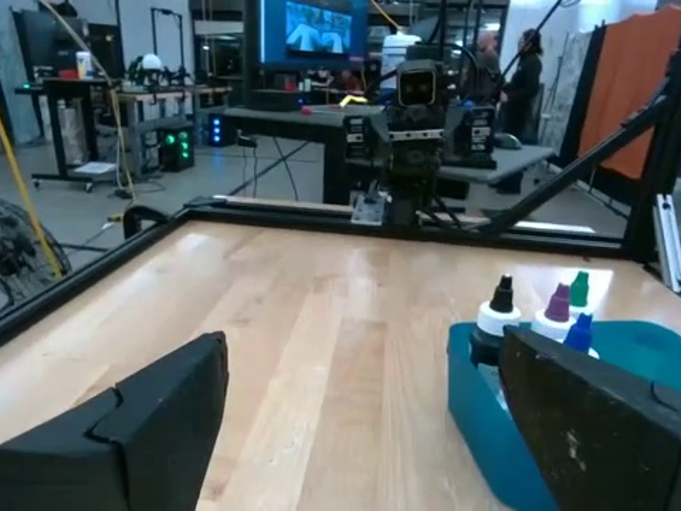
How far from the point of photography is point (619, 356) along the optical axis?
1.286ft

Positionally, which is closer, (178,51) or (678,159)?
(678,159)

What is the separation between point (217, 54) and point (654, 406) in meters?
4.896

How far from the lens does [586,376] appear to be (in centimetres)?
7.8

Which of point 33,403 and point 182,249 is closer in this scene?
point 33,403

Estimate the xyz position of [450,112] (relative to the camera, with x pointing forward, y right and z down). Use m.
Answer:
(0.559, 0.131, -0.171)

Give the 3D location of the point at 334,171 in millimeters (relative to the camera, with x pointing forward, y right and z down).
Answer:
(1181, -18, -216)

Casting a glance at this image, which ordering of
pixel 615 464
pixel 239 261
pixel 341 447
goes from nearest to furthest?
pixel 615 464 < pixel 341 447 < pixel 239 261

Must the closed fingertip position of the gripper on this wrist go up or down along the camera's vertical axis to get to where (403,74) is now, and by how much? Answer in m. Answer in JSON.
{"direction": "up", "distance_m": 0.241}

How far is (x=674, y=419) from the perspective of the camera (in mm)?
63

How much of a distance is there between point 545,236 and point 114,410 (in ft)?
2.641

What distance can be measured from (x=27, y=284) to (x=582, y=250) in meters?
2.234

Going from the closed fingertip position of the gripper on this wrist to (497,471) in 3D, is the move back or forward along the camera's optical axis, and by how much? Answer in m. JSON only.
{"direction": "forward", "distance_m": 0.176}

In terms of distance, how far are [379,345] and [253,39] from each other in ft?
3.325

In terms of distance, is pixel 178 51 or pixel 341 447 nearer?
pixel 341 447

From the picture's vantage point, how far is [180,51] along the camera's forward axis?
4240 mm

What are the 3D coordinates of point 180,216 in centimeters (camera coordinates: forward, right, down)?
(76.3, -27.0, -6.6)

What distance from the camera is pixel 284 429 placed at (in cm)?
32.2

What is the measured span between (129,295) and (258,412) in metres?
0.260

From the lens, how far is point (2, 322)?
0.409 metres

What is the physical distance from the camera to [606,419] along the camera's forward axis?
7.2 cm

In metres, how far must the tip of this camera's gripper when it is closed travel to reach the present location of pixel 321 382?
0.281

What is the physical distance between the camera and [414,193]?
0.749 m

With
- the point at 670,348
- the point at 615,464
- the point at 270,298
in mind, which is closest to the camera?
the point at 615,464

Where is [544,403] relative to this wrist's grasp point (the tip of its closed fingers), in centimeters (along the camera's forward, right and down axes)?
(-2.2, 3.4, 0.8)

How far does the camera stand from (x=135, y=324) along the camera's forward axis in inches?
17.88

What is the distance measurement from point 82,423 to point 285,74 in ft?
4.443
